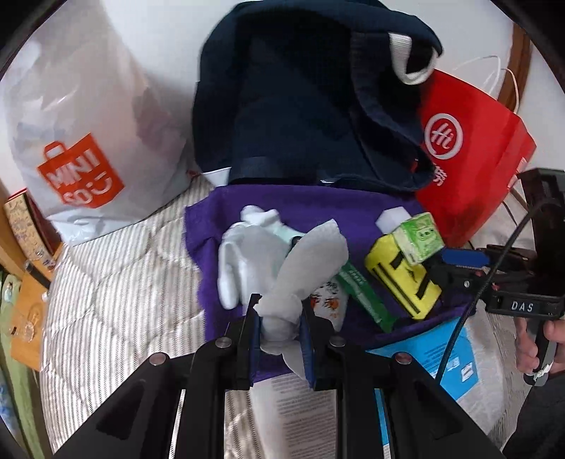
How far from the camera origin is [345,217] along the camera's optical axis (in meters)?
0.297

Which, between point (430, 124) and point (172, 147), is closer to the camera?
point (172, 147)

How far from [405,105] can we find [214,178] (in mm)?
331

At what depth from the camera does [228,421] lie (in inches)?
5.48

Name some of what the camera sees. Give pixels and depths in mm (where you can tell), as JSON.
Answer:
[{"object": "navy backpack", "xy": [293, 106], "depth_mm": 267}, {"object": "bed", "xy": [117, 279], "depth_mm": 201}, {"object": "white Miniso bag", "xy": [88, 141]}, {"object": "red bag", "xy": [470, 159]}, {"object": "purple towel", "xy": [307, 205], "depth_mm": 284}, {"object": "blue-and-white packet", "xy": [430, 351], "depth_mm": 139}]

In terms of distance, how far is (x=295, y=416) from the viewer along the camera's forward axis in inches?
5.85

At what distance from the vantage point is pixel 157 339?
174 mm

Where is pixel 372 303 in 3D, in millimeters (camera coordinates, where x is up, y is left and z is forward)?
(-59, -95, 202)

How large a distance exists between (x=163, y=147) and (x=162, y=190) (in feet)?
0.203

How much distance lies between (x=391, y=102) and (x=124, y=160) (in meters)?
0.369

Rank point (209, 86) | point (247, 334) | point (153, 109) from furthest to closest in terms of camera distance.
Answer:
point (209, 86), point (153, 109), point (247, 334)

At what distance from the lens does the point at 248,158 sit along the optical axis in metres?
0.240

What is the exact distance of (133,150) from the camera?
0.168 m

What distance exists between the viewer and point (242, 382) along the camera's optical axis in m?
0.065

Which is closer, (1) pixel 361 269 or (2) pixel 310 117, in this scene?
(1) pixel 361 269

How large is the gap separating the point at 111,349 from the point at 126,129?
21.8cm

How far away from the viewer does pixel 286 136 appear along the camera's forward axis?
11.21 inches

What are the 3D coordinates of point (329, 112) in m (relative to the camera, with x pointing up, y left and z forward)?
(0.202, -0.076, 0.279)
